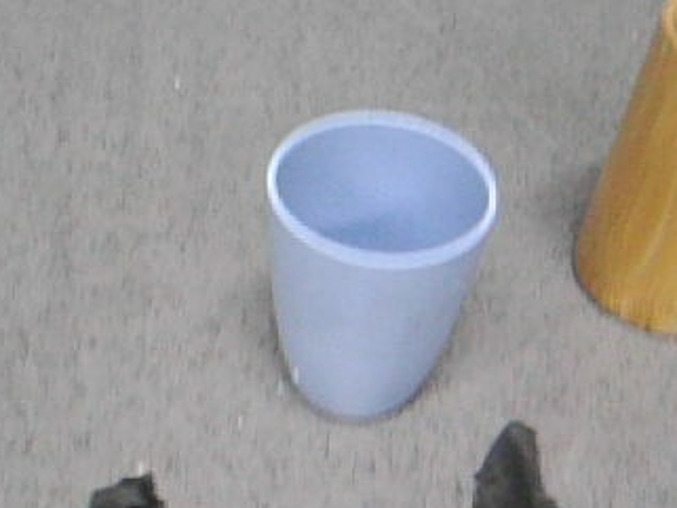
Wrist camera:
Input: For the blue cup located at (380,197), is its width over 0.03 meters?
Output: yes
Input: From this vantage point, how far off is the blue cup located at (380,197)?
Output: 39.7 centimeters
